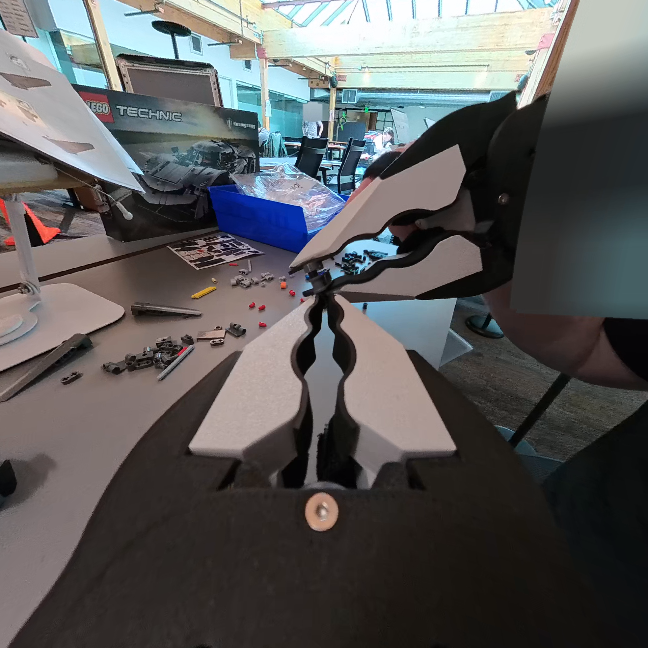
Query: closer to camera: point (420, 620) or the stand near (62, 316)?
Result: point (420, 620)
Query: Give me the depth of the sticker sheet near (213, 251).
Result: 58.0 centimetres
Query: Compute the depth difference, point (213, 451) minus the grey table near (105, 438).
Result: -15.8 centimetres
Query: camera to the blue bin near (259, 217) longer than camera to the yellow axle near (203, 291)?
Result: yep
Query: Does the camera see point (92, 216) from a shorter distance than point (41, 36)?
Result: yep
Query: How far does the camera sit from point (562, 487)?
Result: 21.2 centimetres
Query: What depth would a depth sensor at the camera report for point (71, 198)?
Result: 355.7 centimetres
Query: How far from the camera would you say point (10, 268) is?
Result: 44.9 centimetres
